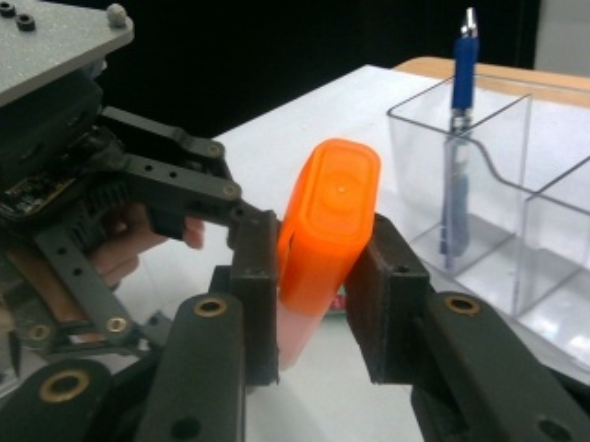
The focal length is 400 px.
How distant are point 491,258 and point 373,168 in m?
0.142

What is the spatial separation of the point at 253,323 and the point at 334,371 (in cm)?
15.9

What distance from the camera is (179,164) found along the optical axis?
0.591 feet

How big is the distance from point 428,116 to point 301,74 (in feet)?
3.533

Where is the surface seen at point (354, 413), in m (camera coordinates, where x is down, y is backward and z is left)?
(0.095, -0.198, -0.029)

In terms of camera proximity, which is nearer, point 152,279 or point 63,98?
point 63,98

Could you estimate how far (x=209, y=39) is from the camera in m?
1.045

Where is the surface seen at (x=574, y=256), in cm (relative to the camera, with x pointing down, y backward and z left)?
(1.4, -16.2, -10.9)

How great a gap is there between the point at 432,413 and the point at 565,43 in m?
1.897

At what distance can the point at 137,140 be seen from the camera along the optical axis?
0.573 ft

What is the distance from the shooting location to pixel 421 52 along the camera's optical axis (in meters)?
1.386

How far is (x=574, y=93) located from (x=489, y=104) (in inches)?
3.51

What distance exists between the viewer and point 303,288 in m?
0.095

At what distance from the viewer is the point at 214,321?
2.53 inches

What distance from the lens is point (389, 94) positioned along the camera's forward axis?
0.487 meters

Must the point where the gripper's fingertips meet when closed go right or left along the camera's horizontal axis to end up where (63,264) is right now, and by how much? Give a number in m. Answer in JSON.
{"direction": "left", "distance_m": 0.081}

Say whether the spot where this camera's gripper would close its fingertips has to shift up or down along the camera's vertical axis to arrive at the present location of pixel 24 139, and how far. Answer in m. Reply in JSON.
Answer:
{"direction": "up", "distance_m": 0.034}

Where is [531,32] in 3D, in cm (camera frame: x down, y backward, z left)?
(-73.4, -158.7, -91.7)

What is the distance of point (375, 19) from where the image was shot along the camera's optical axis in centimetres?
128.6

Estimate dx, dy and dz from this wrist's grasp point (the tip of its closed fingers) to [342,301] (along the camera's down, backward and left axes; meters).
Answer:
(0.039, -0.118, -0.023)

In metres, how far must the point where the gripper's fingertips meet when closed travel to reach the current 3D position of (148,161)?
0.086

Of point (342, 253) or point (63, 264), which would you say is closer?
point (342, 253)

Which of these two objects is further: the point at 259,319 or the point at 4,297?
the point at 4,297

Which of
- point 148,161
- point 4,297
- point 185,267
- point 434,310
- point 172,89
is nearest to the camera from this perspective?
point 434,310

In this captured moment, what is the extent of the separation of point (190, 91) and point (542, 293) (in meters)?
1.044

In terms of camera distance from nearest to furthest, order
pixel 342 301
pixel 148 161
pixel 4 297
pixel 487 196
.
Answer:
pixel 4 297 → pixel 148 161 → pixel 487 196 → pixel 342 301

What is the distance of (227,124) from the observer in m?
1.168
